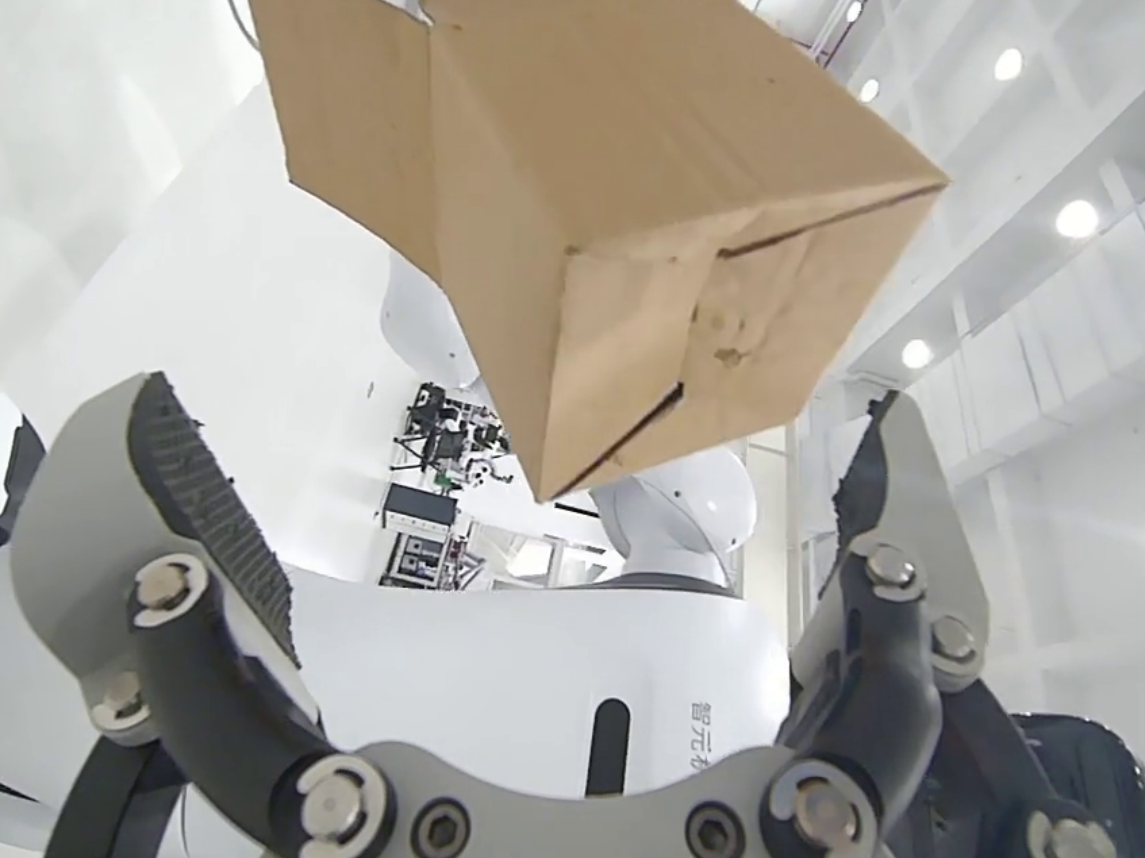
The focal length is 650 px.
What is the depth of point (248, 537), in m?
0.094
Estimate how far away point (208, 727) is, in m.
0.063
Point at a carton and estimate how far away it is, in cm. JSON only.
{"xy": [625, 222], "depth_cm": 10.9}
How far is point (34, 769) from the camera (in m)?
0.383
